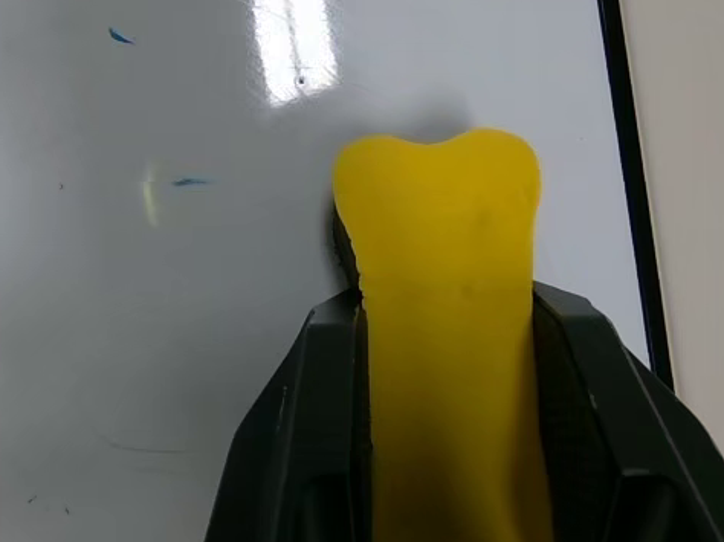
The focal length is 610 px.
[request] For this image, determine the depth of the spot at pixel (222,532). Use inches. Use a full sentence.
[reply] The spot at pixel (222,532) is at a depth of 2.4 in.
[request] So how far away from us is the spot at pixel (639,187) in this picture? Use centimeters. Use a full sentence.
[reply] Along the camera's viewing axis, the spot at pixel (639,187) is 11.4 cm out.
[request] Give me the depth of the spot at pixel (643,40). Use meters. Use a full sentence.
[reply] Looking through the camera, the spot at pixel (643,40) is about 0.112 m away.
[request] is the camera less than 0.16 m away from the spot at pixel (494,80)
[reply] Yes.
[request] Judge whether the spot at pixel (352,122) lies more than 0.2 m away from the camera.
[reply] No.
